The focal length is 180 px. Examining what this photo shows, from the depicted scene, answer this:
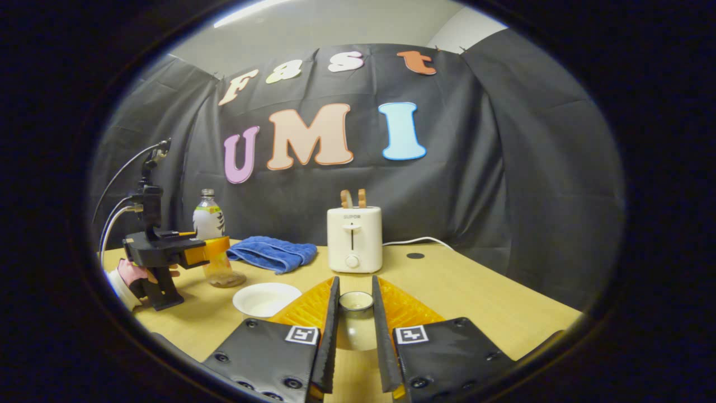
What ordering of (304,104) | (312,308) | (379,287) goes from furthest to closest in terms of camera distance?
(304,104), (379,287), (312,308)

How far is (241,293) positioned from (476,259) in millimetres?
871

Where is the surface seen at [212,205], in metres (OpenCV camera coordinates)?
(-0.290, -0.002, 0.270)

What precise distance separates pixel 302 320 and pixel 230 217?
3.124ft

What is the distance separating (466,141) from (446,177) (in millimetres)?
223

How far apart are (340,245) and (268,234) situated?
0.526 metres

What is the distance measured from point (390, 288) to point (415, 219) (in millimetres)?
597

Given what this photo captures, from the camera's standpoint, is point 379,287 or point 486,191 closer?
point 379,287

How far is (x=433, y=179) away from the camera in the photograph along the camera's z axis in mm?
654

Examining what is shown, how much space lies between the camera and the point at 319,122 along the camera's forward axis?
698 mm

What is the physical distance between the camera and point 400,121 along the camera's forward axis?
2.219ft

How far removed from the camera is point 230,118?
2.457ft

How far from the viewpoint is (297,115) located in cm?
69.9

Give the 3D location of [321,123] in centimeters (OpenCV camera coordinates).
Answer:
(-16.4, -40.9, 69.8)

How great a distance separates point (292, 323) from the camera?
0.072 m

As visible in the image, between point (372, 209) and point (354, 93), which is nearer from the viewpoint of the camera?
point (372, 209)

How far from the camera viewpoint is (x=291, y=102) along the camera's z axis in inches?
27.53

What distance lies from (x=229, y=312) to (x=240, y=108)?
1125 mm

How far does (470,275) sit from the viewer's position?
338mm

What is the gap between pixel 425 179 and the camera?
660mm

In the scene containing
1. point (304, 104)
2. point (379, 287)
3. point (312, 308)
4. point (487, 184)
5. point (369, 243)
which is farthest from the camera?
point (304, 104)

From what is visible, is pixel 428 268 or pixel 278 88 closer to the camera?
pixel 428 268

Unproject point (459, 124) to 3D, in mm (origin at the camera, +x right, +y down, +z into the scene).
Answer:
(438, -401, 618)
